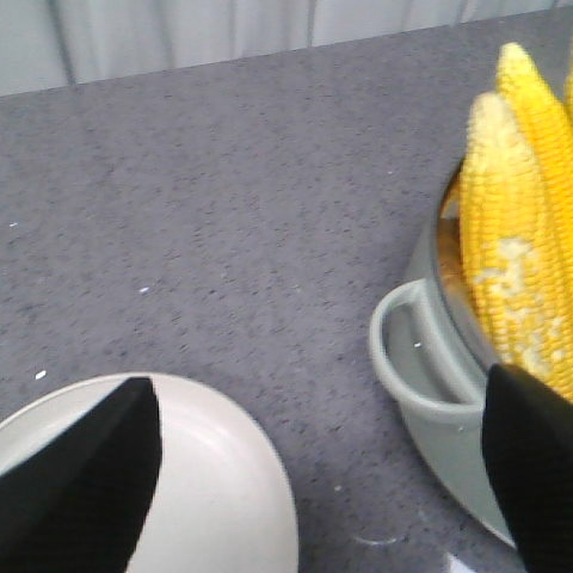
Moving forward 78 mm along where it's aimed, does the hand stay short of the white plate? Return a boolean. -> True
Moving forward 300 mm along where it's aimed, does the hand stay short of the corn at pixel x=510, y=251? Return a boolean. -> False
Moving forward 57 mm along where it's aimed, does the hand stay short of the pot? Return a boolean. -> True
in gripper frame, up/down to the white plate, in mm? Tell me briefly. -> 182 mm down in the wrist view.
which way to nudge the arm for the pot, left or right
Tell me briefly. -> Going by the photo, right.
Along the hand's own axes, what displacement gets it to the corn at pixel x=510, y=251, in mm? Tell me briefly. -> Move 95 mm right, 28 mm down and 163 mm forward.
